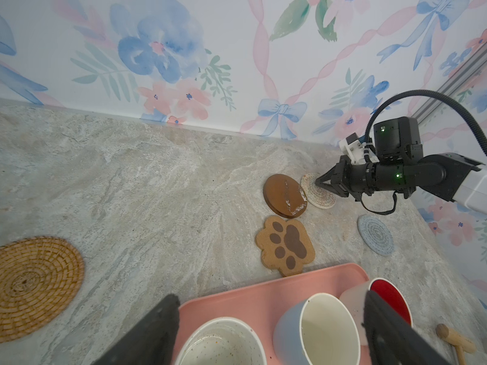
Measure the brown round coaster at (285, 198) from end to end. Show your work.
Real size ≈ 10.4 cm
Endpoints: (267, 179), (302, 213)
Size in pixels = √((302 − 267)² + (213 − 179)²) = 49 px
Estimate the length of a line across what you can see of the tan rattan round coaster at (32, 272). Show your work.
Real size ≈ 10.2 cm
Endpoints: (32, 238), (32, 332)
Size in pixels = 332 − 238 = 94 px
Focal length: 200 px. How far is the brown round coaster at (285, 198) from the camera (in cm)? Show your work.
Depth = focal length × real size / size in pixels = 200 × 10.4 / 49 = 42.4 cm
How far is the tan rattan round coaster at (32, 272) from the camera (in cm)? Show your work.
Depth = focal length × real size / size in pixels = 200 × 10.2 / 94 = 21.7 cm
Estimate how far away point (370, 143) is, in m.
0.461
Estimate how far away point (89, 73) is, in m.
0.370
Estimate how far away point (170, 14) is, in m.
0.342
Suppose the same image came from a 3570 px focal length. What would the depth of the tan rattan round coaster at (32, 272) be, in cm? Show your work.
Depth = focal length × real size / size in pixels = 3570 × 10.2 / 94 = 387.4 cm
